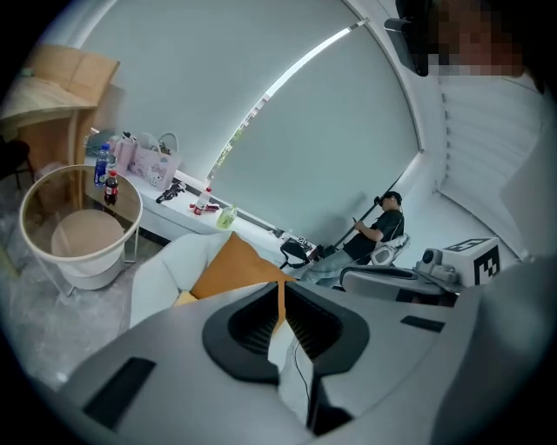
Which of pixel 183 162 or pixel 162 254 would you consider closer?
pixel 162 254

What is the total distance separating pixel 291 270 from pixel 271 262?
0.651m

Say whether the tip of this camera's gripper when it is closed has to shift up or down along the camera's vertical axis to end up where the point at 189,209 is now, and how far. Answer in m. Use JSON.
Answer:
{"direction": "up", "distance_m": 0.135}

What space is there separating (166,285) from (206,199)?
20.40 inches

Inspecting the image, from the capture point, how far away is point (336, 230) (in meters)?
1.537

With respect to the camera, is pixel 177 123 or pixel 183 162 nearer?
pixel 177 123

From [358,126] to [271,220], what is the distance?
3.740 ft

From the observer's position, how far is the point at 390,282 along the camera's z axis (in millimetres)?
95

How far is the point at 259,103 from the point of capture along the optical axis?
67.0 centimetres

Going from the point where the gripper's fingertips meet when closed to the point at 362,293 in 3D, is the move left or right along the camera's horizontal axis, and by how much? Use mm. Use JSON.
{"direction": "right", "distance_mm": 80}

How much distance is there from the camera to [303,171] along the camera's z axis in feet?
3.305

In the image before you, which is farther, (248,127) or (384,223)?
(384,223)

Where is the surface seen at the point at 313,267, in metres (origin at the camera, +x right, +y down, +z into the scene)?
(0.335, 0.453, 1.227)

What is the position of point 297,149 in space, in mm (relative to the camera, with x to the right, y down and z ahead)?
(129, -535, 892)

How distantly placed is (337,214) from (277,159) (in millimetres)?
890

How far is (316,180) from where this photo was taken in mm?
1079

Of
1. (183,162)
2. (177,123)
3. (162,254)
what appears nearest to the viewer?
(162,254)

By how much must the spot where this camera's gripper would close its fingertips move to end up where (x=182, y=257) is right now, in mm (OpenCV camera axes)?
(-432, 106, 376)

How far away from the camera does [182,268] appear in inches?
18.93

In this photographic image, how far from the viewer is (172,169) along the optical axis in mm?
680

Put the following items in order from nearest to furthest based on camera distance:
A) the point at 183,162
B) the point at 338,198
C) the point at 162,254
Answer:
1. the point at 162,254
2. the point at 183,162
3. the point at 338,198

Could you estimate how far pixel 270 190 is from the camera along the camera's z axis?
3.401 feet

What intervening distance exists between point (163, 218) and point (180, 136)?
55.1cm

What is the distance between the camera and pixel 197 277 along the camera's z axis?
54.1 centimetres

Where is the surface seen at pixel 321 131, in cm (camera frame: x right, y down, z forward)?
(31.4, -67.5, 84.8)

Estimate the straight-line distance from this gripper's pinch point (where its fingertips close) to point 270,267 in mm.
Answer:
595

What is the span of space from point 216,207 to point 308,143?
844 mm
